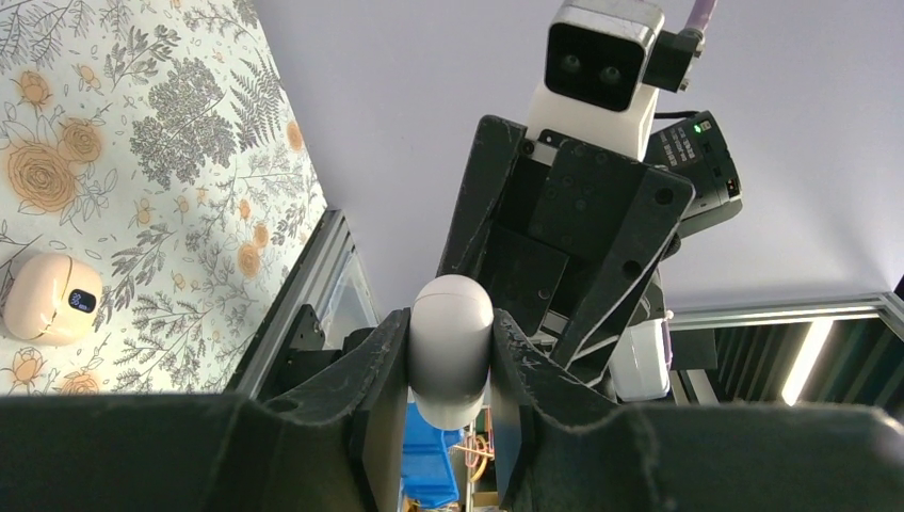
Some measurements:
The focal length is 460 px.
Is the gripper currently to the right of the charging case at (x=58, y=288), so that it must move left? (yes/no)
yes
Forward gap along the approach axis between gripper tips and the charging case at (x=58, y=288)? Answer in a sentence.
The charging case at (x=58, y=288) lies ahead of the gripper tips, along the gripper axis, by 7.7 cm.
